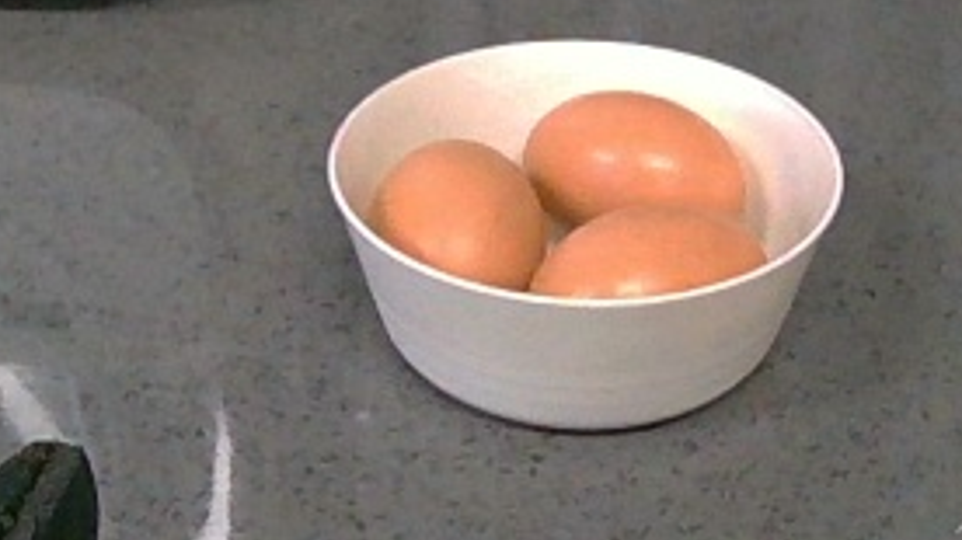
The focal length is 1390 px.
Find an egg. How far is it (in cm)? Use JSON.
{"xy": [458, 207], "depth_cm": 31.6}
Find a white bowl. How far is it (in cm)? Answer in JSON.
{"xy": [573, 364], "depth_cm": 28.8}
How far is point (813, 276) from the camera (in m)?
0.364
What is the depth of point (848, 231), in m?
0.384
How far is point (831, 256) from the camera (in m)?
0.372
